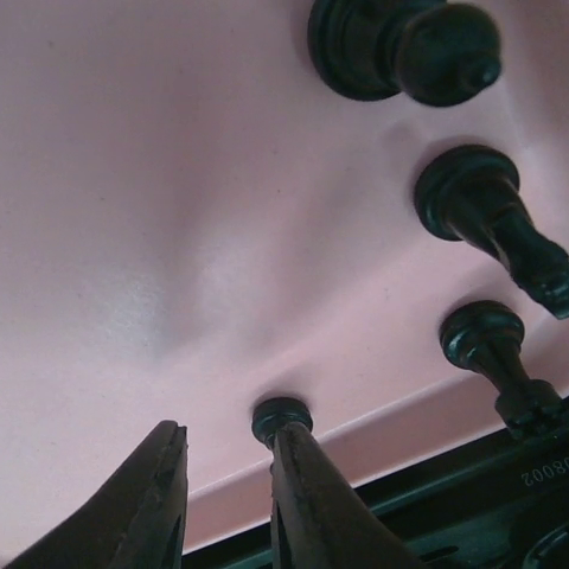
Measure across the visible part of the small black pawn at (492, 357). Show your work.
Real size ≈ 2.9 cm
Edge pixels: (466, 305), (534, 437)
Apparent size = √((534 − 466)² + (437 − 305)²) = 148 px
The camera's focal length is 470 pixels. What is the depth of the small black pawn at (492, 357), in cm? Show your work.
Depth = focal length × real size ÷ apparent size = 470 × 2.9 ÷ 148 = 9.2 cm
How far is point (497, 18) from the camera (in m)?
0.070
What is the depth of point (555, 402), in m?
0.084
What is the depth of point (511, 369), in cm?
9.4
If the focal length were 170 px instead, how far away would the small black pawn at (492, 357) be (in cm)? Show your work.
Depth = focal length × real size ÷ apparent size = 170 × 2.9 ÷ 148 = 3.3 cm
